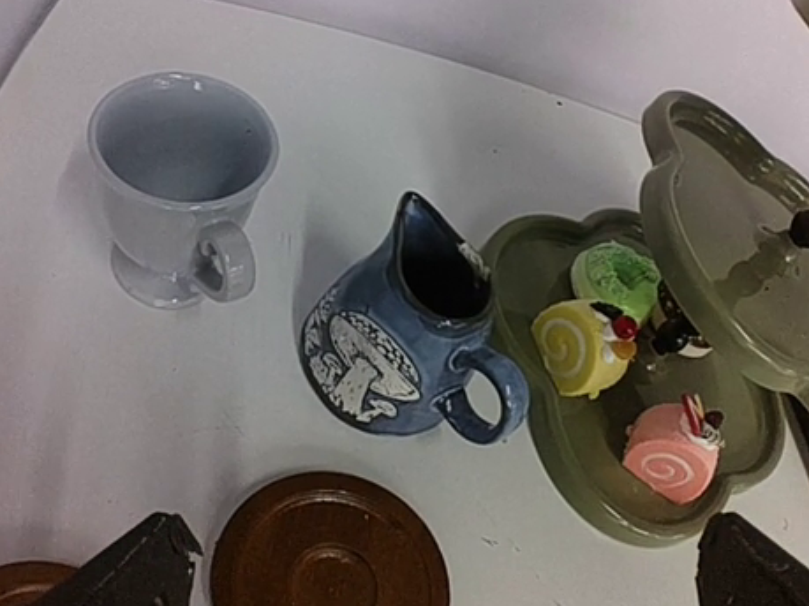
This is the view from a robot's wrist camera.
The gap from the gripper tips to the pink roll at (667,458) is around 27.3 cm.
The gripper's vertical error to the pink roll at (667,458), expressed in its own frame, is 16.3 cm down.
